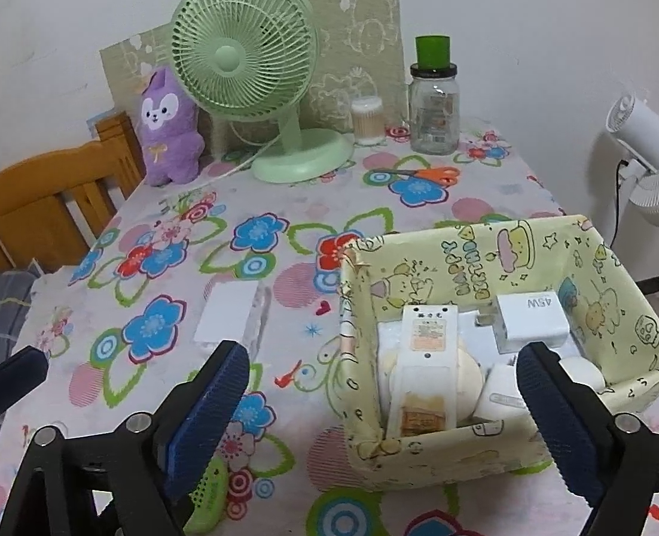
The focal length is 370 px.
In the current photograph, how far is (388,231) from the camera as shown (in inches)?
16.69

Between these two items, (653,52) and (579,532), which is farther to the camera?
(653,52)

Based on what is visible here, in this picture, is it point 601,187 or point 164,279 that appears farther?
point 601,187

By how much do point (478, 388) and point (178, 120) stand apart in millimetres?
607

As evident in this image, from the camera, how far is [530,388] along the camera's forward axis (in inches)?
3.71

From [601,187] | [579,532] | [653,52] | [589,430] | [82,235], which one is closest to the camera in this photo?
[589,430]

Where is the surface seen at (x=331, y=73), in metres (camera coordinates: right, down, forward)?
(-0.005, -0.350, 0.603)

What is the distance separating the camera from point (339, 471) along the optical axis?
0.233m

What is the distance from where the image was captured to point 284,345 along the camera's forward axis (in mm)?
329

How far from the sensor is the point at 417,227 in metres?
0.418

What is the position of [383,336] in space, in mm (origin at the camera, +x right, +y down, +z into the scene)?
(44, 58, 302)

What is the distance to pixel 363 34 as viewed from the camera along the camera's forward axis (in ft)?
1.805

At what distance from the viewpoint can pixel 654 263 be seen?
0.929 meters

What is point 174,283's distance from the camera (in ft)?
1.382

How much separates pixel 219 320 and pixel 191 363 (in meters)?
0.054

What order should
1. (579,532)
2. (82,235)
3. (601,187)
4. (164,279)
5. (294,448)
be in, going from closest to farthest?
(579,532)
(294,448)
(164,279)
(601,187)
(82,235)

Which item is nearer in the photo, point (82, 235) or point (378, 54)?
point (378, 54)

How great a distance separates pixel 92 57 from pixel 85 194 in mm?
320

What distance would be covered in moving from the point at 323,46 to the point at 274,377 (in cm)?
55.0

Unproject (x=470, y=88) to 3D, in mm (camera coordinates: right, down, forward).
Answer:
(260, -340, 604)

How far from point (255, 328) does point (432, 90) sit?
0.408m

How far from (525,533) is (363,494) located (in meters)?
0.114

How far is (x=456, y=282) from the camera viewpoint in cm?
27.5
